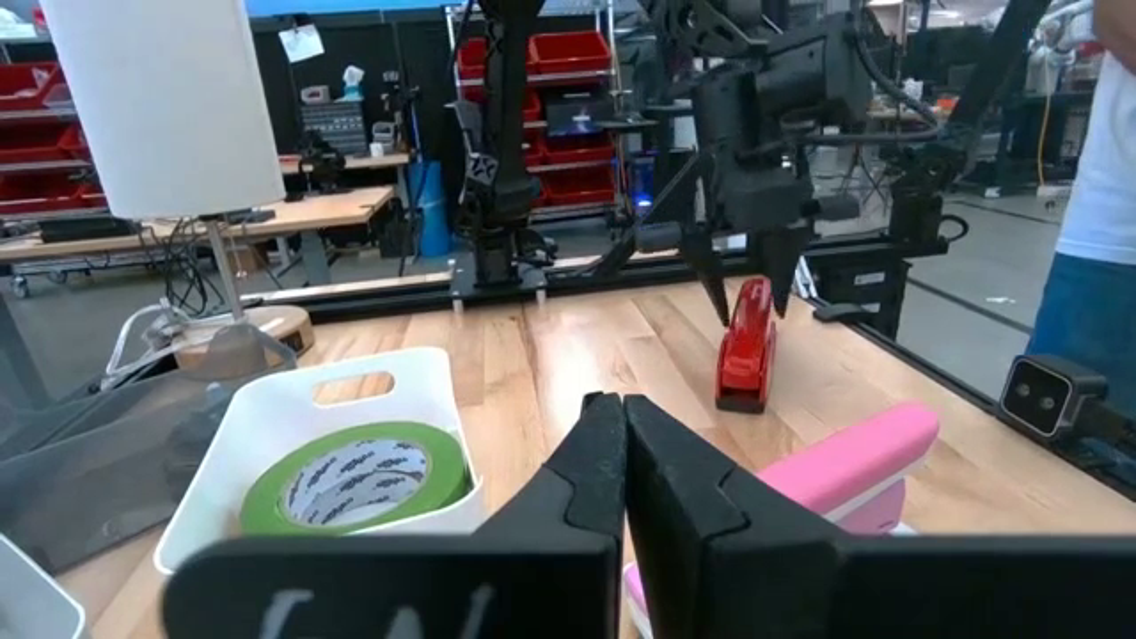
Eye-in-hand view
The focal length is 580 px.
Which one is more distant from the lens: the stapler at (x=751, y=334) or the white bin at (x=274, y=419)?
the stapler
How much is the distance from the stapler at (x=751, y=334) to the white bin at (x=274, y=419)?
0.367 meters
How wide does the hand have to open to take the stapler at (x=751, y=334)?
0.043 meters
